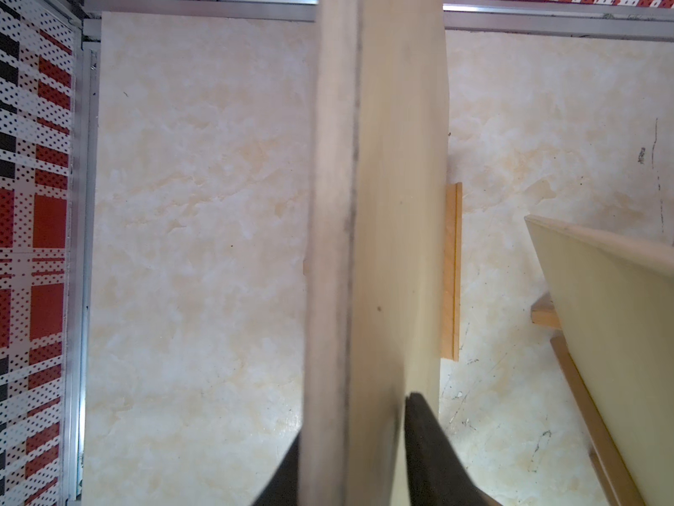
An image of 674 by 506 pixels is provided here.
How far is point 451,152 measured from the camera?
0.364 meters

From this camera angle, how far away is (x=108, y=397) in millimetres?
409

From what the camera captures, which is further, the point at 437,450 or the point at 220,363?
the point at 220,363

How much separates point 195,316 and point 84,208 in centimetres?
22.0

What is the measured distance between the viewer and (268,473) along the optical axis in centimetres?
38.9

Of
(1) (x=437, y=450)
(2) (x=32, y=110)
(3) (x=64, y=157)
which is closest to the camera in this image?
(1) (x=437, y=450)

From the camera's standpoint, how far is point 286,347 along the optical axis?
383 mm

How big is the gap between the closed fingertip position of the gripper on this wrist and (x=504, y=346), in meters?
0.345

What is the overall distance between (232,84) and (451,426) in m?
0.514

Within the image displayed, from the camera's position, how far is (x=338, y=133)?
0.179 feet

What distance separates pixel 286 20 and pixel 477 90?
0.274 m

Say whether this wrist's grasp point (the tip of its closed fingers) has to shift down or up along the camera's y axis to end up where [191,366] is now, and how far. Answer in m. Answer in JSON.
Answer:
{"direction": "down", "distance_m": 0.090}

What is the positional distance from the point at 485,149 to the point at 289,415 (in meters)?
0.420

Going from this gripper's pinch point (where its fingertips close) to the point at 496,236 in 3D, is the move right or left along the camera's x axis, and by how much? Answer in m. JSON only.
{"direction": "right", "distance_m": 0.203}

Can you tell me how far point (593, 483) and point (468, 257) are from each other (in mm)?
330

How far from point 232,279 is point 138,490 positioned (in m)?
0.287

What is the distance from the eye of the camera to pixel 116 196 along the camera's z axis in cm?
40.7

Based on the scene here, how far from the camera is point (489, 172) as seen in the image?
359 millimetres

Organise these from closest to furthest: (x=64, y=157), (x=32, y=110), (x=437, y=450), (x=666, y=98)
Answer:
1. (x=437, y=450)
2. (x=666, y=98)
3. (x=32, y=110)
4. (x=64, y=157)

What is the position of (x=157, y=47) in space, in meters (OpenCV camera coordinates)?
(-0.234, -0.255, 0.401)

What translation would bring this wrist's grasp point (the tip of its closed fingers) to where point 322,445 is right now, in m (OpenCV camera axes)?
(-0.013, -0.017, -0.043)

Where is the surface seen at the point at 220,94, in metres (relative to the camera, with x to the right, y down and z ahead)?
(-0.152, -0.197, 0.393)

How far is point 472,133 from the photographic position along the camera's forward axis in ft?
1.185

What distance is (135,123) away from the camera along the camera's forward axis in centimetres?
40.4

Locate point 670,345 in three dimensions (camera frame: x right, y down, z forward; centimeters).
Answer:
(9.5, 2.5, 7.1)

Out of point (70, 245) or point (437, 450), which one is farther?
point (70, 245)

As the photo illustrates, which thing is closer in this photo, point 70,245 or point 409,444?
point 409,444
